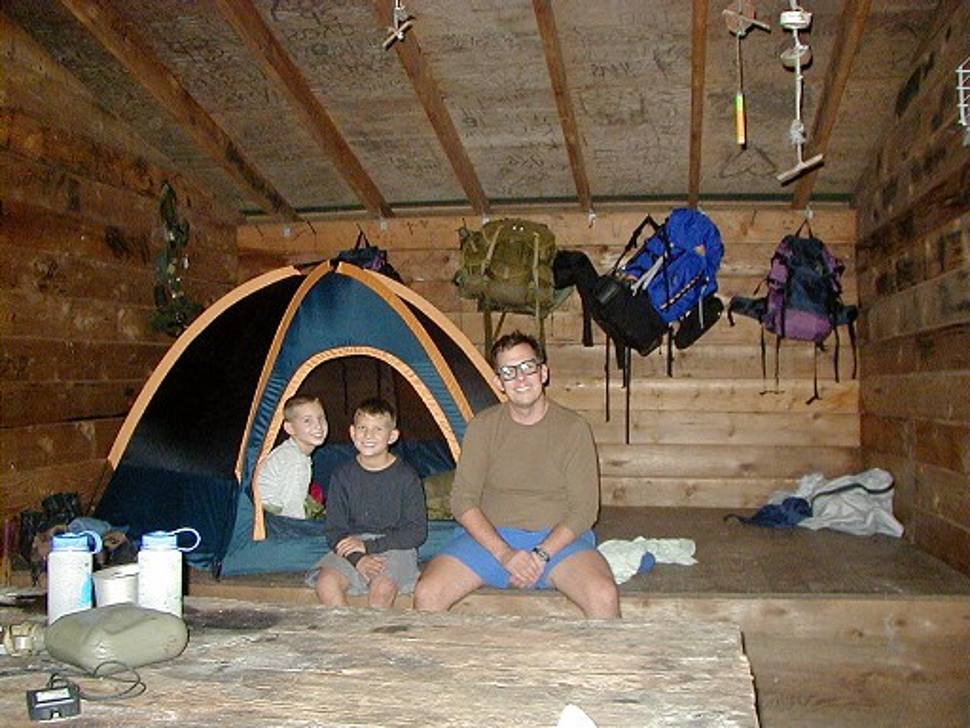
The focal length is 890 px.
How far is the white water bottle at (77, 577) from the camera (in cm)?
182.8
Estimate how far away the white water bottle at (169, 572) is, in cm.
181.8
